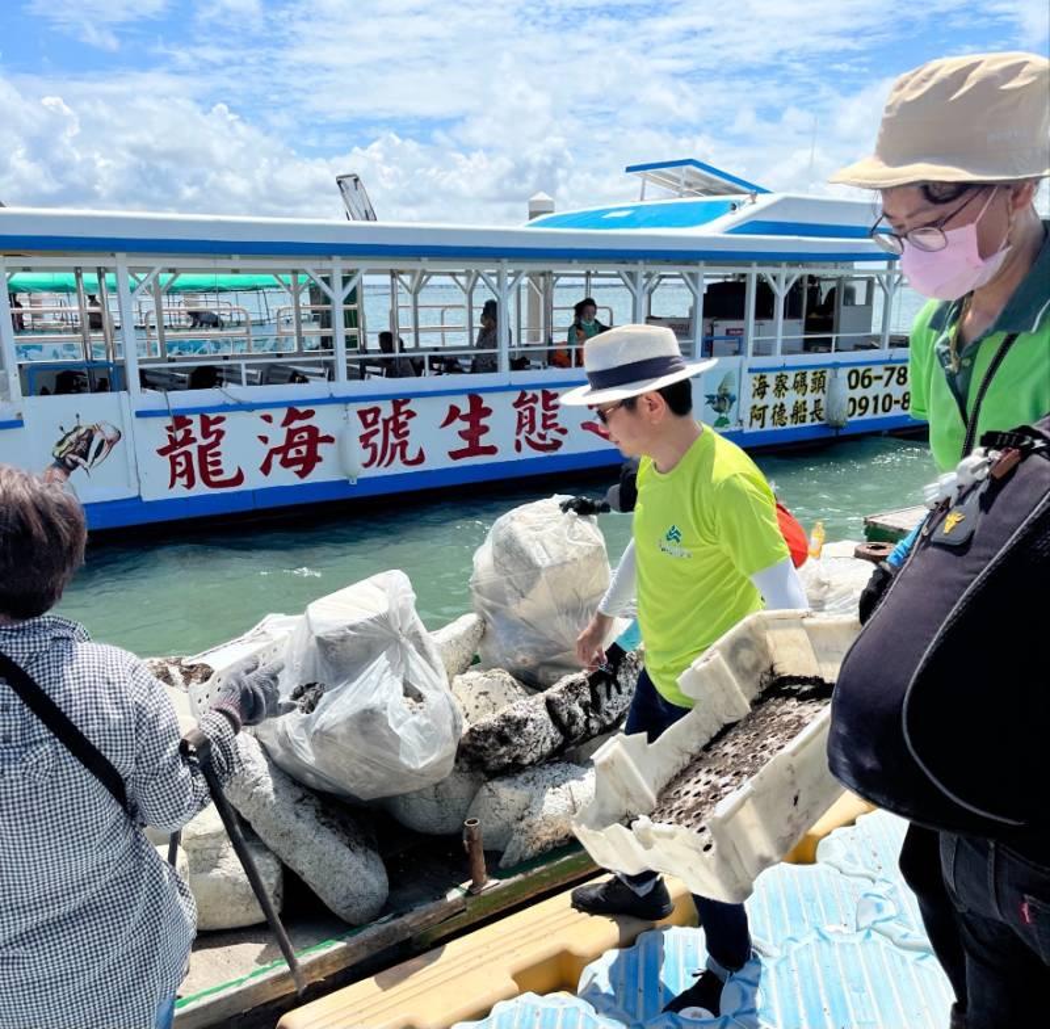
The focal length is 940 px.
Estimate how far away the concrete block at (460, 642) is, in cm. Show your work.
Opposite edges: (445, 625), (465, 671)
Physical span: about 21.7 cm
Span in the image = sqrt((465 - 445)^2 + (671 - 625)^2) = 50 px
Depth = focal length * physical span / span in the image = 940 * 21.7 / 50 = 408.0 cm
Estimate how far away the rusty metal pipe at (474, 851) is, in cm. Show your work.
Opposite edges: (471, 818), (479, 892)
Physical span: about 21.8 cm
Span in the image = sqrt((479 - 471)^2 + (892 - 818)^2) = 74 px
Depth = focal length * physical span / span in the image = 940 * 21.8 / 74 = 276.9 cm
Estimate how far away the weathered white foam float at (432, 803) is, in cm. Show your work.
Opposite edges: (392, 816), (482, 777)
Physical span: about 32.7 cm
Span in the image = sqrt((482 - 392)^2 + (816 - 777)^2) = 98 px
Depth = focal length * physical span / span in the image = 940 * 32.7 / 98 = 313.7 cm
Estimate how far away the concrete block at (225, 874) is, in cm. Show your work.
Opposite edges: (211, 804), (211, 932)
Physical span: about 37.2 cm
Span in the image = 932 - 804 = 128 px
Depth = focal length * physical span / span in the image = 940 * 37.2 / 128 = 273.2 cm
